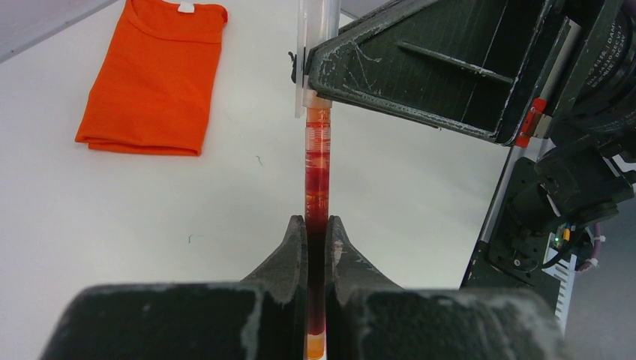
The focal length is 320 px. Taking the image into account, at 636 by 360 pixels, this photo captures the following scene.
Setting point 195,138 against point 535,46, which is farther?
point 195,138

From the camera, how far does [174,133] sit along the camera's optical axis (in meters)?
0.43

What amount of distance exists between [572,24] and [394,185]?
346mm

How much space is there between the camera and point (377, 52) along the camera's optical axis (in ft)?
0.38

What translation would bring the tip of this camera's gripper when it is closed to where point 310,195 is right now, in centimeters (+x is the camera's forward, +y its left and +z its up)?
(-2.2, 0.3, 1.3)

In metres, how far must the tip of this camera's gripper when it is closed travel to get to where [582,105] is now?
0.14

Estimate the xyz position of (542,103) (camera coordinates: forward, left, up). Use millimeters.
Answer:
(125, -85, 30)

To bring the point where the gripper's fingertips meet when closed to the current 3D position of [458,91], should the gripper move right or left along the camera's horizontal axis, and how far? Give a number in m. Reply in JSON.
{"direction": "right", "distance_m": 0.056}

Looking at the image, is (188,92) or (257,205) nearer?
(257,205)

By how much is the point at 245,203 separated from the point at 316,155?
1.006ft

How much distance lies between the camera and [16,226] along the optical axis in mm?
358

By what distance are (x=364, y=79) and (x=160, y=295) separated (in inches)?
3.92

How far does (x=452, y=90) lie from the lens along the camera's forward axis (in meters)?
0.13

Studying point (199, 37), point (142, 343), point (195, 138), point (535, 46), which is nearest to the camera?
point (142, 343)

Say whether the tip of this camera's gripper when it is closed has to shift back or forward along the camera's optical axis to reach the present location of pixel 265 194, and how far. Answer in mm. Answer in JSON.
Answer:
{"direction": "forward", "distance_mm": 273}

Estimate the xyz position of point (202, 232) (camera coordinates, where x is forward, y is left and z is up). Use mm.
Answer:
(386, 144, -61)

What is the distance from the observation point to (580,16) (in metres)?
0.12

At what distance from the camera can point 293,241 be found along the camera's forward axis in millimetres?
110

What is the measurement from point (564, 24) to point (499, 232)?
37.7 centimetres

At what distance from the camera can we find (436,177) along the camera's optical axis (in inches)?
18.69

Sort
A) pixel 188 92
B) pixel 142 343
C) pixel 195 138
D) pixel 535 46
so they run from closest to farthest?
pixel 142 343, pixel 535 46, pixel 195 138, pixel 188 92

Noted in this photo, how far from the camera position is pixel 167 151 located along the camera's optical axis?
16.65 inches

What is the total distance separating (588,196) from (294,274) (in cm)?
38.6

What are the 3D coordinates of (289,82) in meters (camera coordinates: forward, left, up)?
(0.520, 0.055, 0.158)

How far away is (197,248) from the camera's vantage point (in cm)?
37.6

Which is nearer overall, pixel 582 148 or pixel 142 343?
pixel 142 343

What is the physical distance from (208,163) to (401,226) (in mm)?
269
